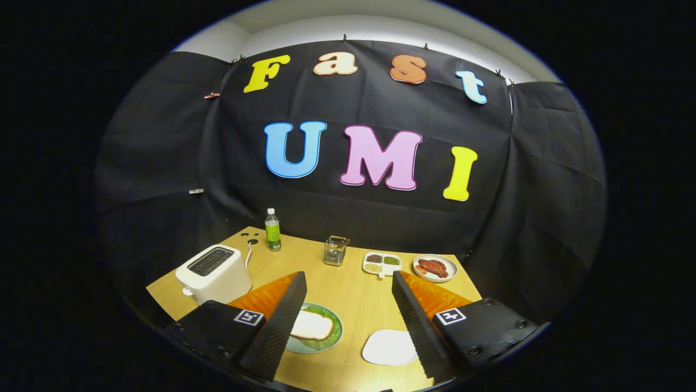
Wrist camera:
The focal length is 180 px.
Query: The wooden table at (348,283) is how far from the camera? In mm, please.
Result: 563 mm
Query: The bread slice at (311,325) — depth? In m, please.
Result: 0.335 m
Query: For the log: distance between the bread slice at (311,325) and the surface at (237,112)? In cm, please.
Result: 122.0 cm
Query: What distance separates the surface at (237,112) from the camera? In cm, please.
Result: 76.9 cm
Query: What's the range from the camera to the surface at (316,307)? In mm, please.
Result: 403 mm
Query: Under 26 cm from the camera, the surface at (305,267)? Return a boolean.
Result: False
